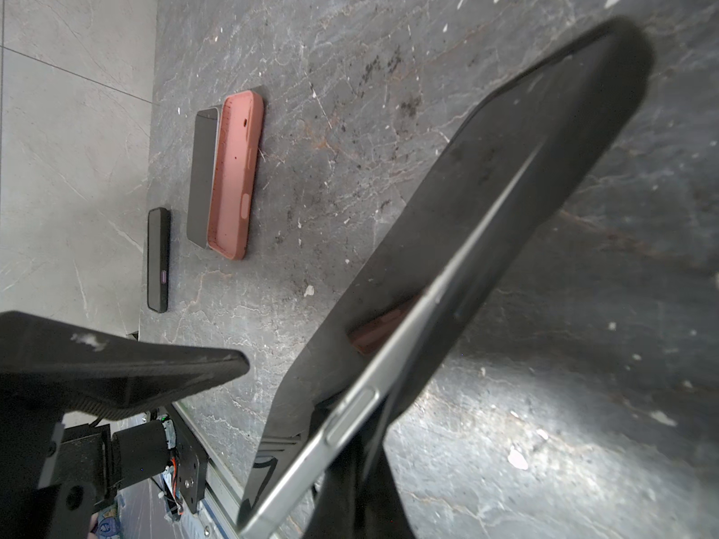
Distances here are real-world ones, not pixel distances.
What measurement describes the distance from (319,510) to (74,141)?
72.6cm

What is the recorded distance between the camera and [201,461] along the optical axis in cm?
34.6

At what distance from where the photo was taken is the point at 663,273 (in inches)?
4.17

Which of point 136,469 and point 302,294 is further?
point 136,469

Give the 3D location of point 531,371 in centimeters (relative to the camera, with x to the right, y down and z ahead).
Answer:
(7.5, 4.2, 13.2)

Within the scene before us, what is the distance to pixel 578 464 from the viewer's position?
0.121m

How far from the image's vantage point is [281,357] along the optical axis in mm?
257

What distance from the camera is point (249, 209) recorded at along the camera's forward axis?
29.6 centimetres

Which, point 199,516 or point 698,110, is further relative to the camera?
point 199,516

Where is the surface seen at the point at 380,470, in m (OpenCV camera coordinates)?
(0.005, 0.046, 0.073)

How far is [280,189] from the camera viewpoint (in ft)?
0.863

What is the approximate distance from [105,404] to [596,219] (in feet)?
0.704

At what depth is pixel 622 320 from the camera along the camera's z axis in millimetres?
113

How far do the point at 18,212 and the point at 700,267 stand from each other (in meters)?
0.785

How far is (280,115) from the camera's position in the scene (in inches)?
10.38

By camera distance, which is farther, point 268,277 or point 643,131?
point 268,277

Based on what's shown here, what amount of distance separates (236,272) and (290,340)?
109 mm
